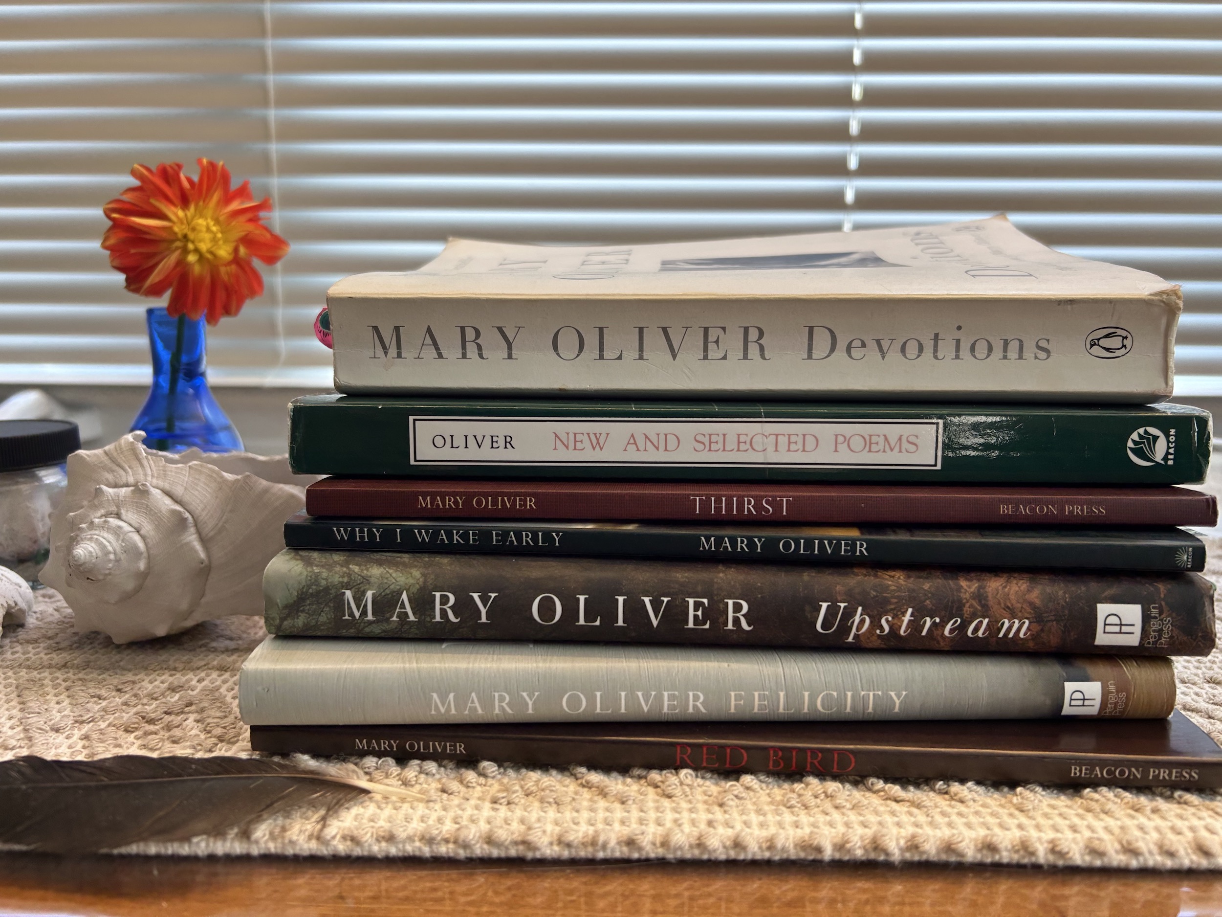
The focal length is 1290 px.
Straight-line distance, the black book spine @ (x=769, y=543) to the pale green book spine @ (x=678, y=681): 38mm.
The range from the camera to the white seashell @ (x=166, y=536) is 351mm.
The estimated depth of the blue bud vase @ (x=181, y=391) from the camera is 442mm.
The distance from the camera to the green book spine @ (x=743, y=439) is 301mm.
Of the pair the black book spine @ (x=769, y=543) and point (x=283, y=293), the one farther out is point (x=283, y=293).
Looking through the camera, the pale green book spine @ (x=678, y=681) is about 296mm away.
